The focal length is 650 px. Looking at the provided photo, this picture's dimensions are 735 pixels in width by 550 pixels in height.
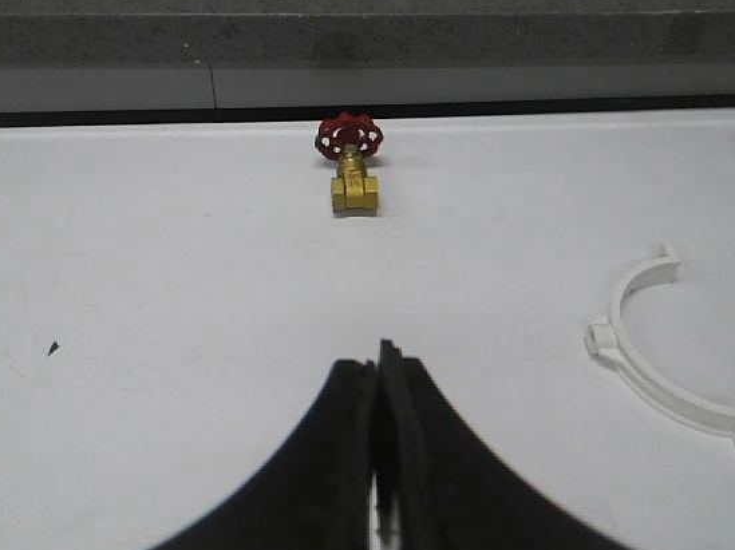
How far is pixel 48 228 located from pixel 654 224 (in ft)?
1.423

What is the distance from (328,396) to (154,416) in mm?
287

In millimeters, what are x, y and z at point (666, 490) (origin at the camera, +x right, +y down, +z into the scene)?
(154, 111, 344)

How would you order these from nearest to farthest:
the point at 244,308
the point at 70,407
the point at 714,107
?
the point at 70,407, the point at 244,308, the point at 714,107

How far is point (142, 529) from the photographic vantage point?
32.5 cm

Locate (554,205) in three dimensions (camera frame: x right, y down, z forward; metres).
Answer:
(0.142, -0.053, 0.496)

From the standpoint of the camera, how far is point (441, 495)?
75 mm

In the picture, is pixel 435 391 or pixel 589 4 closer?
pixel 435 391

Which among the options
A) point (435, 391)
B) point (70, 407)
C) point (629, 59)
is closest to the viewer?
point (435, 391)

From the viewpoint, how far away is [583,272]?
0.450 metres

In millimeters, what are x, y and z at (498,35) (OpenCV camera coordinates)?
(104, -189, 514)

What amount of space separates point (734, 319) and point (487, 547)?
1.387ft

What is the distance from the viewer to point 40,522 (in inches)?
12.81

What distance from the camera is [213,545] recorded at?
0.209 ft

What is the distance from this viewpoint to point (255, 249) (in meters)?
0.456

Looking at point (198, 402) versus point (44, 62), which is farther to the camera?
point (44, 62)

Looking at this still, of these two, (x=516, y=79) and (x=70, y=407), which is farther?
(x=516, y=79)

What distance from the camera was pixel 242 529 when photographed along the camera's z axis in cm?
6.7

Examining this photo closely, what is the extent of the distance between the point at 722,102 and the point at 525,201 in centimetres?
24.8

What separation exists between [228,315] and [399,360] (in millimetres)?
306

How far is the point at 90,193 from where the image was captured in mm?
489

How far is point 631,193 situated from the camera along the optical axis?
50.5 cm

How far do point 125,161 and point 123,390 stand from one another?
216 millimetres
